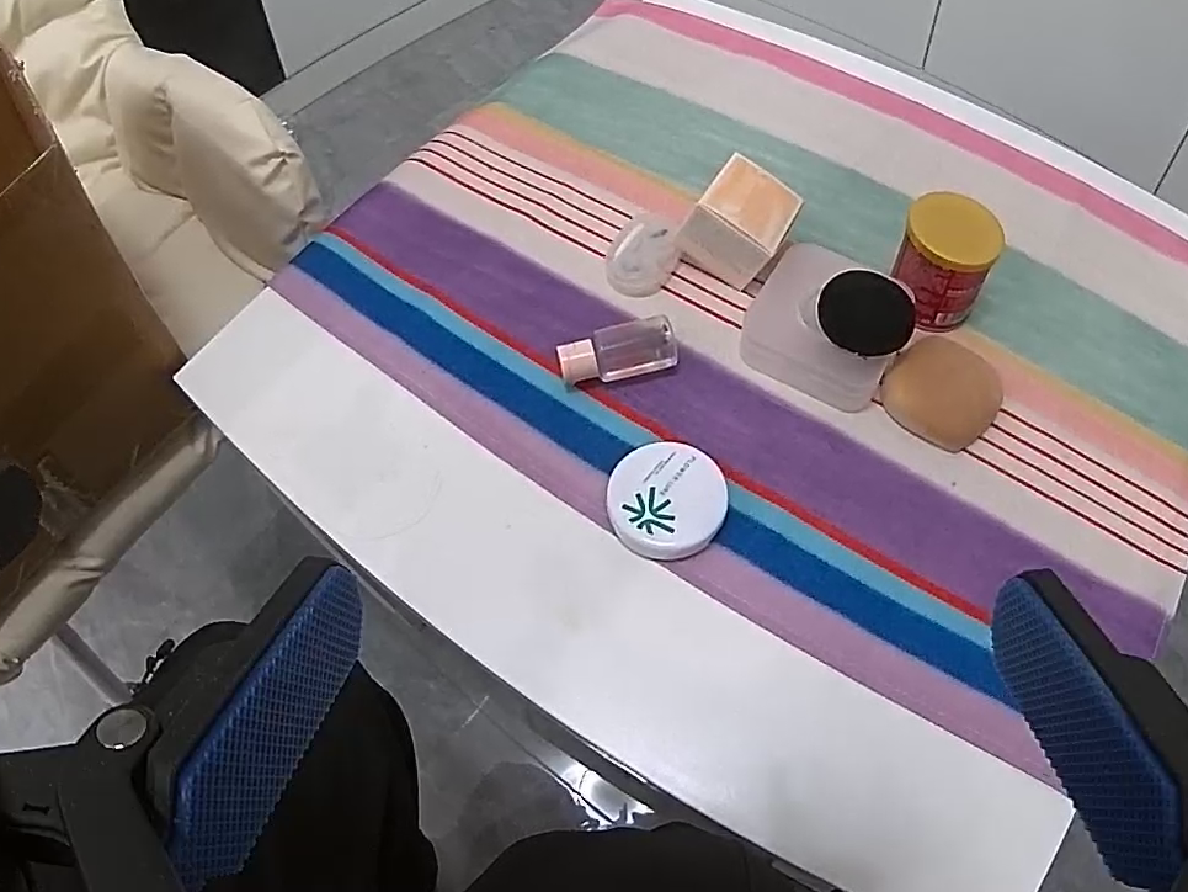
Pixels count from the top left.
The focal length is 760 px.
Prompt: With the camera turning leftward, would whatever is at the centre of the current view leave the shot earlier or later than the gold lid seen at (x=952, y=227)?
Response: later

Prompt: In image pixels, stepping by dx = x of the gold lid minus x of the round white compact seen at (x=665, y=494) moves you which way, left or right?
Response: right

